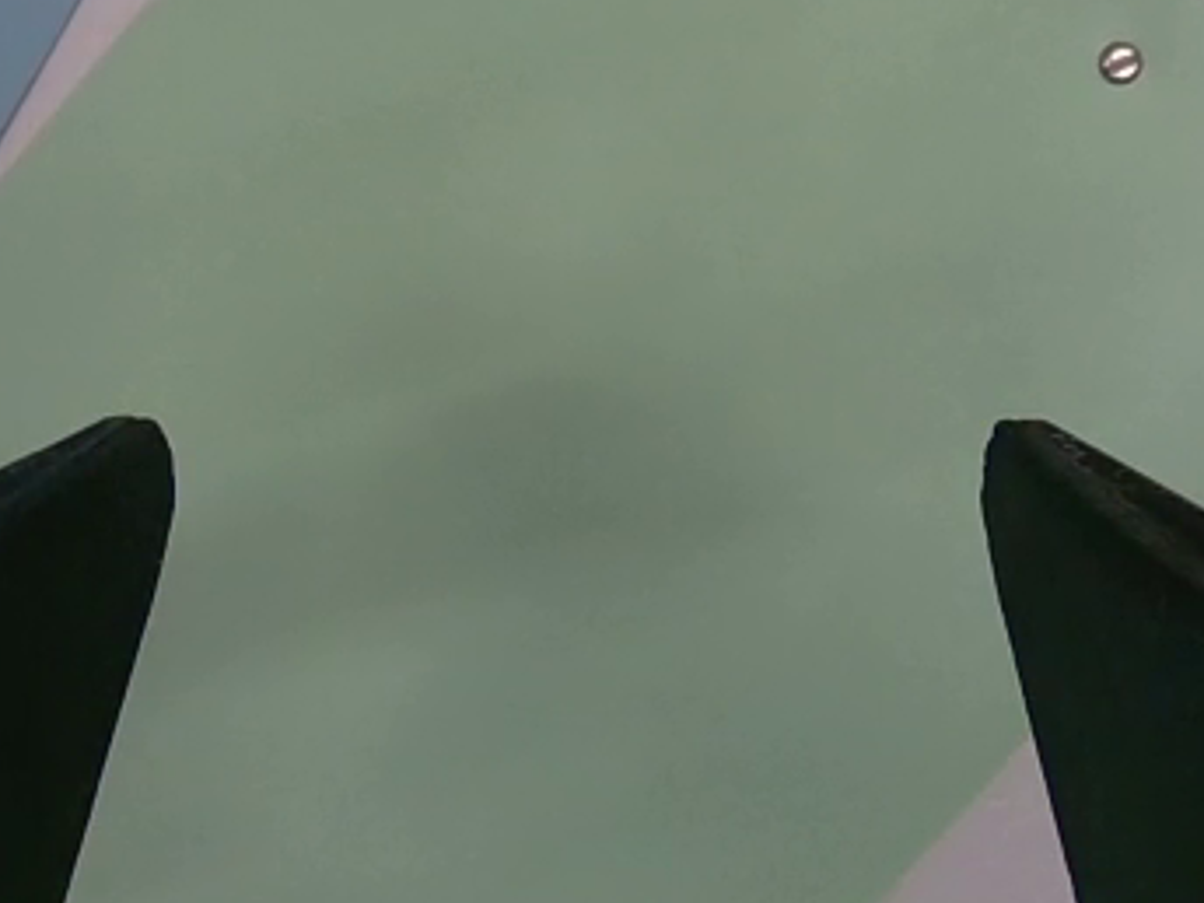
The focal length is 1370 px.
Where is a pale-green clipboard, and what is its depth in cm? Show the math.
Position in the image: (589, 201)
Opposite edges: (81, 90), (929, 838)
Size in the image = √((929 - 81)² + (838 - 90)²) = 1131 px
Physical size ≈ 21.8 cm
Distance = focal length · physical size / size in the image = 1370 · 21.8 / 1131 = 26.4 cm
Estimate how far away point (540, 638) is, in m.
0.263
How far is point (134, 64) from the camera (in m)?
0.259
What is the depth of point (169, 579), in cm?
26.2
